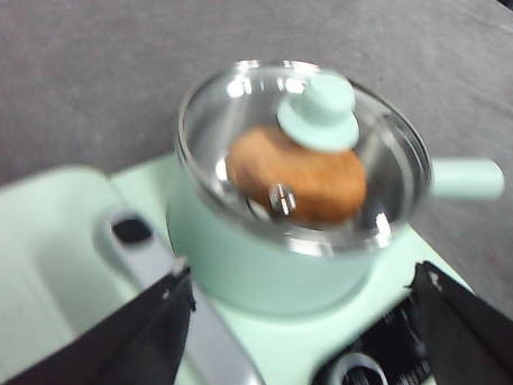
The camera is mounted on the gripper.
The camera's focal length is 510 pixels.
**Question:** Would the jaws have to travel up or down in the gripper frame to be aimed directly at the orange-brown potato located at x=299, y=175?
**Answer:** down

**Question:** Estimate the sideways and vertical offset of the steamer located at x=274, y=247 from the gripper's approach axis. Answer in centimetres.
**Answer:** left by 1.7 cm and down by 6.6 cm

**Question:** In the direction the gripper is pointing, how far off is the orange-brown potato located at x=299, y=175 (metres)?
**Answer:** around 0.175 m

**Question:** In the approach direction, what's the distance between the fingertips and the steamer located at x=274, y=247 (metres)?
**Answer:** around 0.127 m

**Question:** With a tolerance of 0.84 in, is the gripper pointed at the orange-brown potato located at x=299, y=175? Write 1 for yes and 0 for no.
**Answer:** 0

